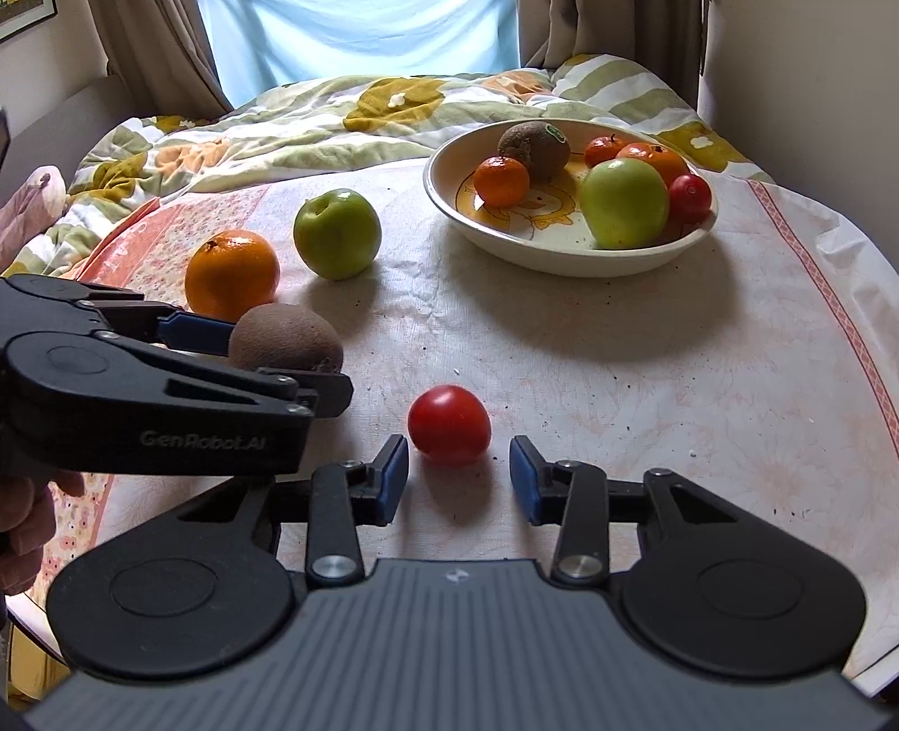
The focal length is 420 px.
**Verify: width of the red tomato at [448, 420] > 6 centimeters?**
No

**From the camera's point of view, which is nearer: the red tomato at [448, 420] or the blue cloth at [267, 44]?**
That would be the red tomato.

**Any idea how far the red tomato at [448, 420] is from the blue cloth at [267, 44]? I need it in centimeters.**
Approximately 169 centimeters.

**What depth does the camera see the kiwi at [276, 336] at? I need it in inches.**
I'd estimate 6 inches.

